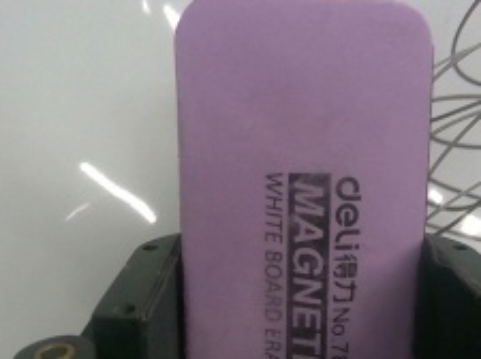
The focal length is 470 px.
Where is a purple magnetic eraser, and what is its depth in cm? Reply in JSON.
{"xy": [304, 69], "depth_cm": 7.9}
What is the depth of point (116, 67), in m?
0.144
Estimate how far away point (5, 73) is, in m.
0.147
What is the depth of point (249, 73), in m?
0.079
